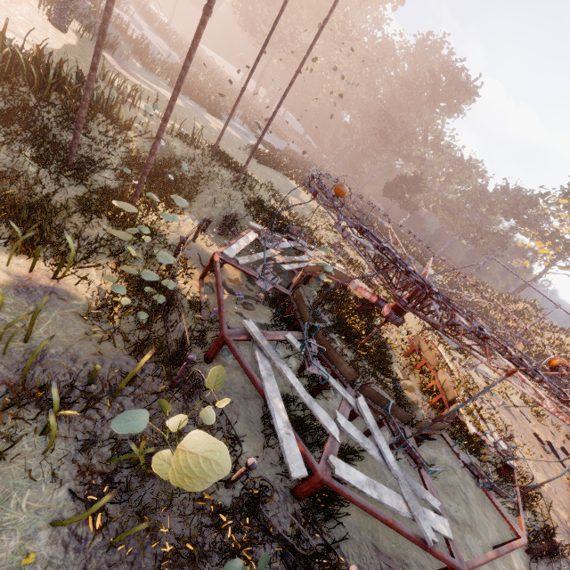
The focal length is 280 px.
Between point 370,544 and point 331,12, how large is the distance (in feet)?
57.4

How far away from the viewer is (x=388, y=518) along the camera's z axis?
16.4ft

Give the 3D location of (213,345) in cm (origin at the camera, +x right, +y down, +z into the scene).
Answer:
(-157, 132, 624)

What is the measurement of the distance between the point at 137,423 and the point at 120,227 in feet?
22.3

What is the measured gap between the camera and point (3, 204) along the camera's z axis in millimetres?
6391

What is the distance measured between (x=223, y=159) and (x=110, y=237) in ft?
36.4

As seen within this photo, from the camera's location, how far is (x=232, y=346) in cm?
591

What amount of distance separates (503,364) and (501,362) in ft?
0.89

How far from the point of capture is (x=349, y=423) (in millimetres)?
6125

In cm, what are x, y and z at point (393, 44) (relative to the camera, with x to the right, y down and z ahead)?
(2426, -5382, 6391)

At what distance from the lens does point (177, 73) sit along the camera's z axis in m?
29.1

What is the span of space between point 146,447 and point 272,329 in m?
4.59

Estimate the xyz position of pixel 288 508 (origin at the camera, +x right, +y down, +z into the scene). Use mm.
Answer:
(54, 3880, 4957)

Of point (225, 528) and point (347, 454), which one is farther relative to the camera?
point (347, 454)

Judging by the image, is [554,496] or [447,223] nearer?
[554,496]

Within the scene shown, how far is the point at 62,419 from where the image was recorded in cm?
412

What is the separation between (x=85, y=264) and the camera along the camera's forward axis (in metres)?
6.63

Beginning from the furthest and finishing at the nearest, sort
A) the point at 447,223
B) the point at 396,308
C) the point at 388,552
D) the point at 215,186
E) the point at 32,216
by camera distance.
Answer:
the point at 447,223, the point at 215,186, the point at 396,308, the point at 32,216, the point at 388,552

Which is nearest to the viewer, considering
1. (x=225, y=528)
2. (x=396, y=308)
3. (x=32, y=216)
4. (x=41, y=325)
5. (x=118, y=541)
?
(x=118, y=541)

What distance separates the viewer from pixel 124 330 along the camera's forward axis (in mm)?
6133

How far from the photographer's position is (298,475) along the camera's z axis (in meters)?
4.53

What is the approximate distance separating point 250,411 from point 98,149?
1002 centimetres
